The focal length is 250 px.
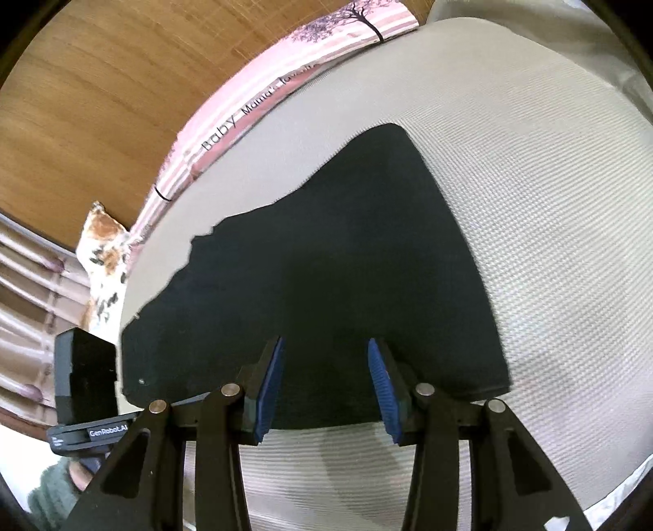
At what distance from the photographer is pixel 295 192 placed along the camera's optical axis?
23.3 centimetres

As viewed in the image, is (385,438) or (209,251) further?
(209,251)

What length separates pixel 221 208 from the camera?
1.148 feet

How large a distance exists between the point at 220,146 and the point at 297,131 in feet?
0.722

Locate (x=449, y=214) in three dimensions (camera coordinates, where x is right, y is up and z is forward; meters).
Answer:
(0.080, 0.041, 0.144)

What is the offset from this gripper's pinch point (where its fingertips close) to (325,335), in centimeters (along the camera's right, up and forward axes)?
(-0.1, -0.1, 3.2)

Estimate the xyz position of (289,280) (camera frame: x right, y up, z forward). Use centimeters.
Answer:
(-2.7, -0.2, 19.4)

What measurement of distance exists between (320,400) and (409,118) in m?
0.254

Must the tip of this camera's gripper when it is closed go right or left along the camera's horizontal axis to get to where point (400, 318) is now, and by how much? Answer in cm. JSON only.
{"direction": "right", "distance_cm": 4.2}

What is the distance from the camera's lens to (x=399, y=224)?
0.160 m

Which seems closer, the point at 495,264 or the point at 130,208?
the point at 495,264

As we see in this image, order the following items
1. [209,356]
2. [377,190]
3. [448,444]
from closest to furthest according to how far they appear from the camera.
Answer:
[448,444], [377,190], [209,356]

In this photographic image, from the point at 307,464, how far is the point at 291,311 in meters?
0.115

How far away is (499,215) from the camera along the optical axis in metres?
0.129

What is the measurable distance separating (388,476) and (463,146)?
0.239 metres

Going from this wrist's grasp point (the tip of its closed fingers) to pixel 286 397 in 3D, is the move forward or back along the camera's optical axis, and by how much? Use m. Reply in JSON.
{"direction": "forward", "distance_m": 0.032}

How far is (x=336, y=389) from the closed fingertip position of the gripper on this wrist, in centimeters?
3.7

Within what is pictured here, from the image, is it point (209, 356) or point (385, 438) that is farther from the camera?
point (209, 356)

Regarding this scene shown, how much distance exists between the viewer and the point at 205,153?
434 mm

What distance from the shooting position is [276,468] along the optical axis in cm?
15.2

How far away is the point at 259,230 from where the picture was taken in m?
0.241

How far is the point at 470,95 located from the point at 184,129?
54.4 centimetres

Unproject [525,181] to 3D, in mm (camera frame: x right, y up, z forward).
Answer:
(137, 65, 122)

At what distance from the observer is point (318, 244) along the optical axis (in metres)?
0.190

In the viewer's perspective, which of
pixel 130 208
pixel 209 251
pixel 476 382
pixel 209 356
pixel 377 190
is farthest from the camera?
pixel 130 208

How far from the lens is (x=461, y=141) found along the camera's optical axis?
0.161 m

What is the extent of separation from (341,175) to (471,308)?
14.9 centimetres
